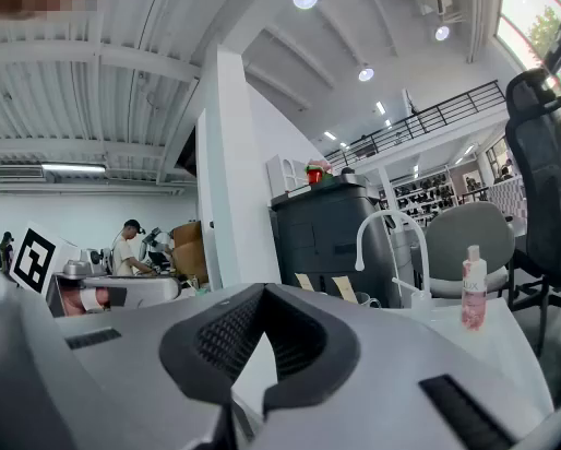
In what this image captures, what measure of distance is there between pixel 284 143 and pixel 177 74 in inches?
77.65

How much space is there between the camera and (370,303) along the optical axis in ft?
1.628

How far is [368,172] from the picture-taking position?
4.804 meters

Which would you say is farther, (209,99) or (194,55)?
(194,55)

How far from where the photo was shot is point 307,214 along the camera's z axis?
830mm

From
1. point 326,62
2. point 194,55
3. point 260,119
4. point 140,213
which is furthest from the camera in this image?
point 326,62

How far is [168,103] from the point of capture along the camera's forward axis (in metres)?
1.518

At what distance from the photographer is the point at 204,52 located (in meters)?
1.018

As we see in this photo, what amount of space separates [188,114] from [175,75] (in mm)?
551

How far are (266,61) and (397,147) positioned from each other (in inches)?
183.22

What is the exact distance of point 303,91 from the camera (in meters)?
4.679

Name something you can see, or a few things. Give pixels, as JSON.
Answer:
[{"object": "white faucet", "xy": [405, 286]}, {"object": "clear cup", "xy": [361, 298]}]

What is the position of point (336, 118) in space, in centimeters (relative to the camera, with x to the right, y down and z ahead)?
(211.3, -378.1, 511.0)

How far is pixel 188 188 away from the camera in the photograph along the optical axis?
12.221 feet

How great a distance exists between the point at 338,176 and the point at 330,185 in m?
0.055

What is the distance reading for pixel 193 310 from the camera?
0.221 feet

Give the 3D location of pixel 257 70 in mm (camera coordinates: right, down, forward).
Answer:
(-614, -4456, 3538)
